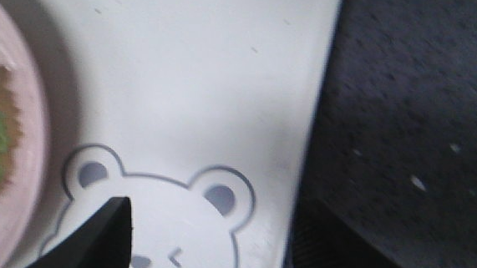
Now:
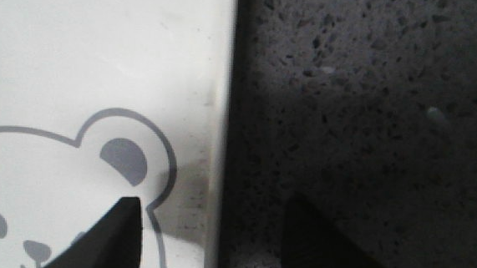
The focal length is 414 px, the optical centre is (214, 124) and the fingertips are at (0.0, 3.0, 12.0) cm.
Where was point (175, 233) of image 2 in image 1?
[248, 250]
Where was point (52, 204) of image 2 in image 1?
[161, 229]
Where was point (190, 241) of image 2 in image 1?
[259, 257]
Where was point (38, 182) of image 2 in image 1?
[155, 214]
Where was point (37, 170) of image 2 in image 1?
[155, 205]
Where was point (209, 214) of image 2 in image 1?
[274, 238]
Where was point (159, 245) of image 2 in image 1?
[235, 258]
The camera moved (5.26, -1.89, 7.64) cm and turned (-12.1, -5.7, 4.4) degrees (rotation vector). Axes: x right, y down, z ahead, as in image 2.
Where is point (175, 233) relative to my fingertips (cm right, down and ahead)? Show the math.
Same point in image 1: (248, 250)
Lens distortion: small
Without the rotation = (248, 250) rotated by (12.1, 5.7, -4.4) degrees = (294, 156)
Shift in x = 294 − 175 = 119 px
Pixels from centre = 294 − 214 = 80 px
Depth = (focal length × move right − pixels from centre × move ahead) ÷ shift = (414 × 5.26 − 80 × 7.64) ÷ 119 = (2177.64 − 611.2) ÷ 119 = 1566.44 ÷ 119 = 13.2 cm
Right of the camera = (x − centre x) × depth ÷ focal length = (175 − 214) × 13.2 ÷ 414 = -1.2 cm
Down from the camera = (y − centre y) × depth ÷ focal length = (233 − 124) × 13.2 ÷ 414 = 3.5 cm
Offset = (right, down, depth) − fingertips = (-1.2, 3.5, 13.2) − (0.0, 3.0, 12.0) = (-1.2, 0.5, 1.2) cm
Is that point where the fingertips would close? maybe
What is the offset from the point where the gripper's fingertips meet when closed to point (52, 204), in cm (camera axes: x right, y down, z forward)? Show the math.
Same point in image 1: (161, 229)
Lens distortion: small
Without the rotation = (161, 229) rotated by (12.1, 5.7, -4.4) degrees = (208, 141)
Shift in x = 208 − 52 = 156 px
Pixels from centre = 208 − 214 = -6 px
Depth = (focal length × move right − pixels from centre × move ahead) ÷ shift = (414 × 5.26 − (-6) × 7.64) ÷ 156 = (2177.64 − (-45.84)) ÷ 156 = 2223.48 ÷ 156 = 14.3 cm
Right of the camera = (x − centre x) × depth ÷ focal length = (52 − 214) × 14.3 ÷ 414 = -5.6 cm
Down from the camera = (y − centre y) × depth ÷ focal length = (204 − 124) × 14.3 ÷ 414 = 2.8 cm
Offset = (right, down, depth) − fingertips = (-5.6, 2.8, 14.3) − (0.0, 3.0, 12.0) = (-5.6, -0.2, 2.3) cm
Is that point where the fingertips would close? no
